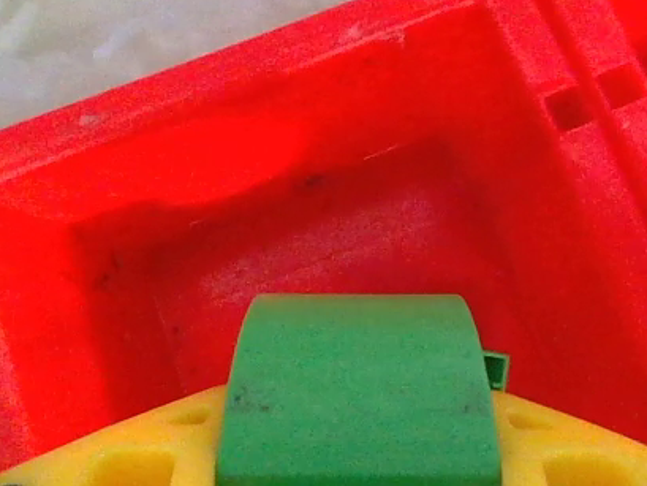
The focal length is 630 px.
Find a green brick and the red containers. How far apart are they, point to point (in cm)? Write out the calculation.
Green brick: pixel (361, 421), depth ≈ 7.1 cm
Red containers: pixel (236, 72), depth ≈ 11.5 cm
Gap in the image plane ≈ 5.3 cm
Depth gap = 11.5 − 7.1 = 4.4 cm
Straight-line distance = √(gap in the image plane² + depth gap²) = √(5.3² + 4.4²) = 6.9 cm
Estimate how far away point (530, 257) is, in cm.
15.0
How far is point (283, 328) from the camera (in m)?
0.084
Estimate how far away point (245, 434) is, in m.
0.069
